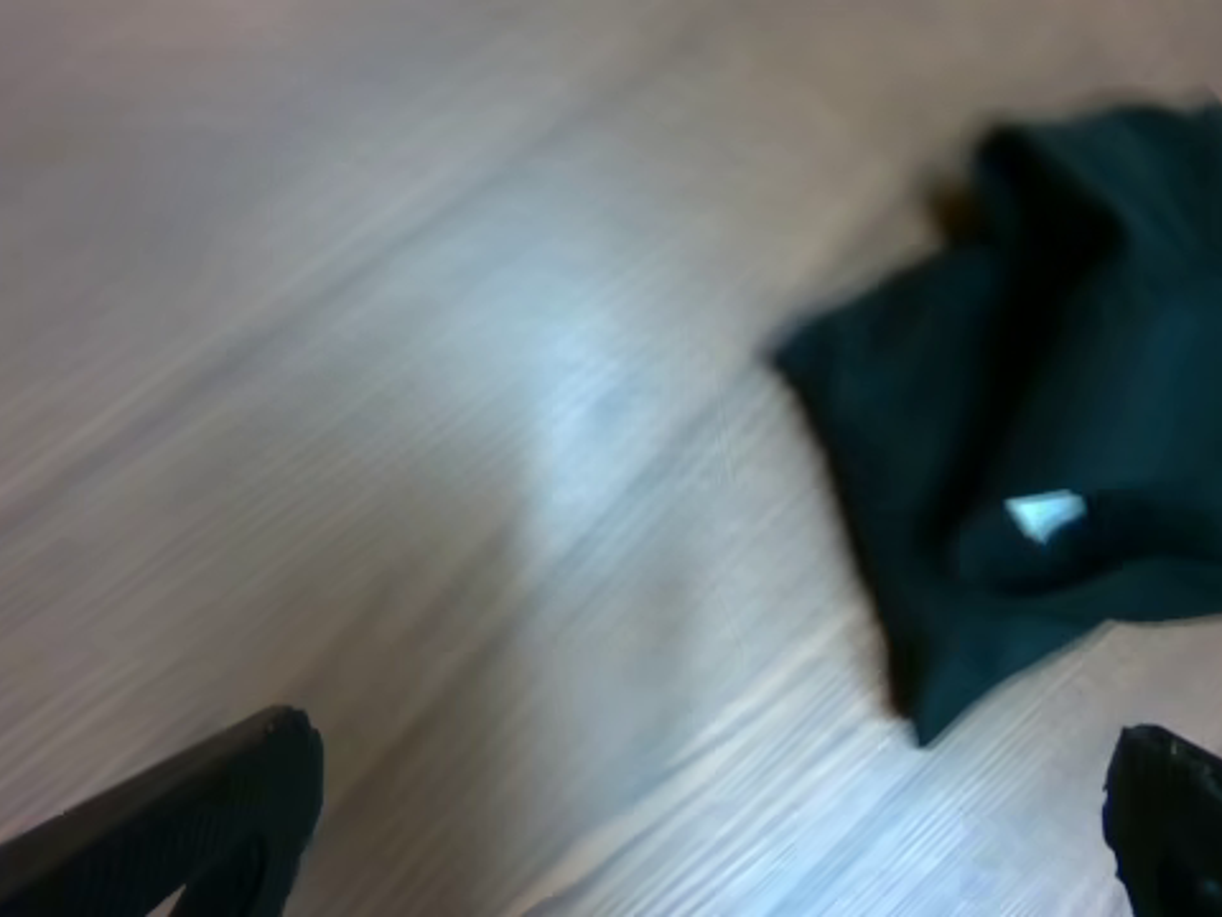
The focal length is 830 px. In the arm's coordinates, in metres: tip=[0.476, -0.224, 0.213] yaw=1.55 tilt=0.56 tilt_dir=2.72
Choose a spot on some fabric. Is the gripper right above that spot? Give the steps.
Fabric: at (1154, 419)
Going straight down, the gripper lands at: (572, 583)
Error right in the image ≈ 0.173 m
Error up in the image ≈ 0.057 m
Image right, in the arm's axes = (cos(yaw), sin(yaw)) = (cos(1.55), sin(1.55)) = (0.021, 1.000)
Image up, in the arm's axes = (-sin(yaw), cos(yaw)) = (-1.000, 0.021)
Move = error right · image right + error up · image up = 0.173 · (0.021, 1.000) + 0.057 · (-1.000, 0.021) = (-0.053, 0.174) m
Target = tip + move = (0.476, -0.224) + (-0.053, 0.174) = (0.423, -0.050) m
Distance to move = √((-0.053)² + 0.174²) = 0.182 m
Lined up (within 0.02 m)? 0.182 ≥ 0.02, so no
